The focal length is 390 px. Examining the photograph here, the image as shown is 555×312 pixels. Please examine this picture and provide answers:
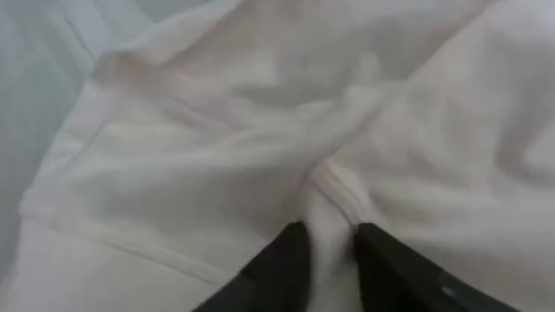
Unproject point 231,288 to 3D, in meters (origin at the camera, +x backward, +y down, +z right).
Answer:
(-0.068, 0.023, -0.008)

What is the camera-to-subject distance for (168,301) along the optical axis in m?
0.110

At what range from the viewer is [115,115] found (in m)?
0.126

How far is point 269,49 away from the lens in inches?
4.83

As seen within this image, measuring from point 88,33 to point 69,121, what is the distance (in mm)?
31

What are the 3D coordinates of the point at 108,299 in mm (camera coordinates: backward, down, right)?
(-113, 42, -49)

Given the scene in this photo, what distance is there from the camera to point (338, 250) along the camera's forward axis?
0.340 ft

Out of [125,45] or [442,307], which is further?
[125,45]

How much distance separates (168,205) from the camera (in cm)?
11.5

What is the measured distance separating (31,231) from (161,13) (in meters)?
0.080

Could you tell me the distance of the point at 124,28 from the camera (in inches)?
5.20

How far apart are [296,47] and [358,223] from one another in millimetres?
57

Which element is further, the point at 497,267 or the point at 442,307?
the point at 497,267

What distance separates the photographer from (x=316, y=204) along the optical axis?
10.8 centimetres

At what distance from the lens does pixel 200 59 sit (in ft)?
0.413

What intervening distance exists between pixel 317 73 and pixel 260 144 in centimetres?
2.8
